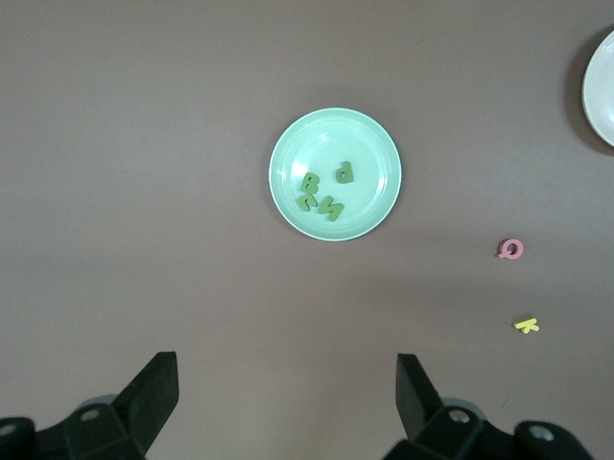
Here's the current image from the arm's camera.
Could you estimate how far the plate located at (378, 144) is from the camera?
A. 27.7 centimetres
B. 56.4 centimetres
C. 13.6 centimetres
B. 56.4 centimetres

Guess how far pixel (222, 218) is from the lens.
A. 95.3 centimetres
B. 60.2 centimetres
B. 60.2 centimetres

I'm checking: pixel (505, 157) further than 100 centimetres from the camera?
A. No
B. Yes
A. No

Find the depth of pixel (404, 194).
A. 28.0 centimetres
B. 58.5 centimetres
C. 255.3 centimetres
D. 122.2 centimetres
B. 58.5 centimetres

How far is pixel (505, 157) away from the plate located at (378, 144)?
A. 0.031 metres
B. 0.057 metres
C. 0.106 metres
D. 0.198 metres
D. 0.198 metres

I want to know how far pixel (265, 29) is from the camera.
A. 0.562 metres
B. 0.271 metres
A. 0.562 metres

